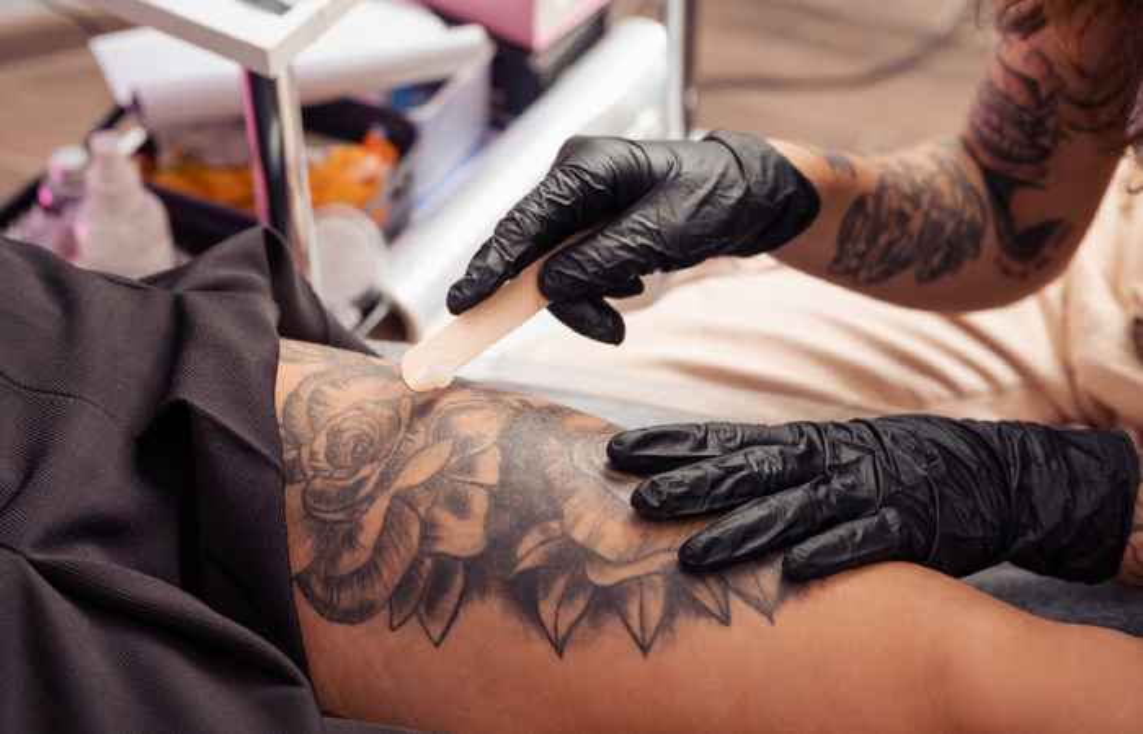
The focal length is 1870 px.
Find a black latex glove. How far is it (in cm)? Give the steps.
Pixel: (892, 495)
Edges: (613, 460), (1132, 504)
Span in the image = √((1132 − 613)² + (504 − 460)²) = 521 px
Real span ≈ 23.5 cm
Distance = focal length × real span ÷ span in the image = 1870 × 23.5 ÷ 521 = 84.3 cm
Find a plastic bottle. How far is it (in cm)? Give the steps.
Pixel: (121, 216)
Edges: (98, 132), (136, 276)
Span in the image = √((136 − 98)² + (276 − 132)²) = 149 px
Real span ≈ 9.6 cm
Distance = focal length × real span ÷ span in the image = 1870 × 9.6 ÷ 149 = 120.5 cm
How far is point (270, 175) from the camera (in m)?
0.985
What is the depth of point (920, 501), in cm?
84.1
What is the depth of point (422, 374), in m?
0.827
